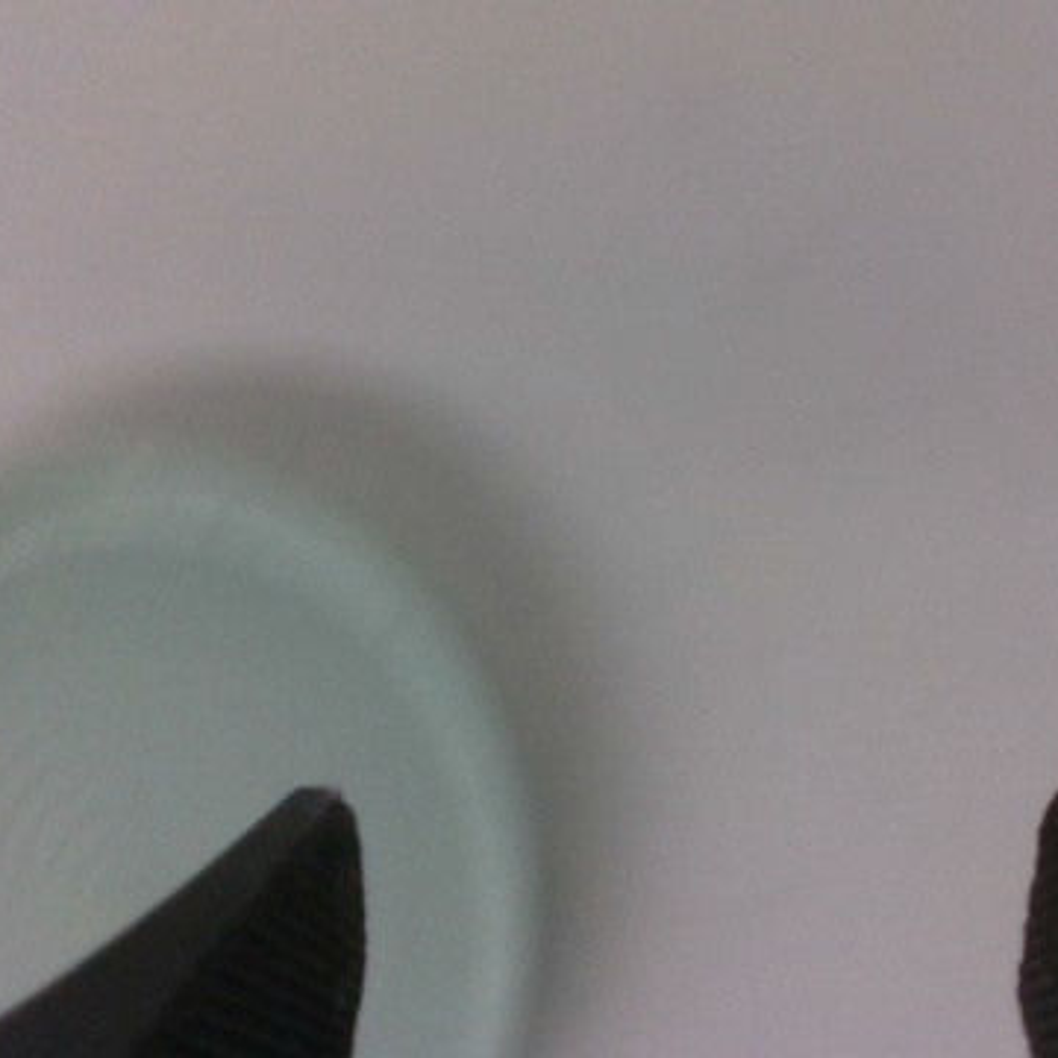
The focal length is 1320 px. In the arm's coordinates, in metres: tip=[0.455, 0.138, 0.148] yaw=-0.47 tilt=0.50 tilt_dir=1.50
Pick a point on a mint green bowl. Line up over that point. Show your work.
Mint green bowl: pixel (124, 768)
Spot straight below the gripper: (807, 779)
Gap right in the picture ≈ -0.144 m
Gap up in the picture ≈ 0.001 m
Picture right, in the arm's axes = (cos(yaw), sin(yaw)) = (cos(-0.47), sin(-0.47)) = (0.892, -0.453)
Picture up, in the arm's axes = (-sin(yaw), cos(yaw)) = (0.453, 0.892)
Move = gap right * picture right + gap up * picture up = -0.144 * (0.892, -0.453) + 0.001 * (0.453, 0.892) = (-0.128, 0.066) m
Target = tip + move = (0.455, 0.138) + (-0.128, 0.066) = (0.327, 0.204) m
Length of the move = sqrt((-0.128)^2 + 0.066^2) = 0.144 m
Lined up before moving (within 0.02 m)? 0.144 >= 0.02, so no
